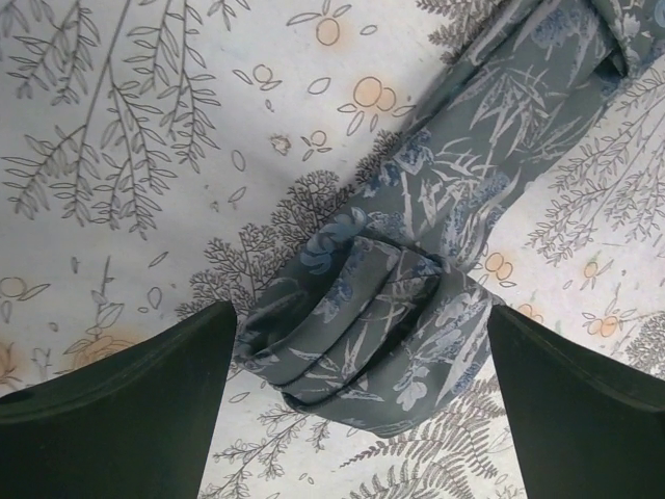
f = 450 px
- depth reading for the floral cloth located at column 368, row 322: 5.8 in.
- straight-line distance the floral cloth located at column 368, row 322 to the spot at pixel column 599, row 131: 5.5 in.
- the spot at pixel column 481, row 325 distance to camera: 6.6 in.
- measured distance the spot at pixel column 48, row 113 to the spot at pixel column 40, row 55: 0.6 in.
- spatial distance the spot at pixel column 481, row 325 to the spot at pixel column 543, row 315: 2.9 in.
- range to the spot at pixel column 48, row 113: 5.7 in.
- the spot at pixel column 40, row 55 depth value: 5.5 in.
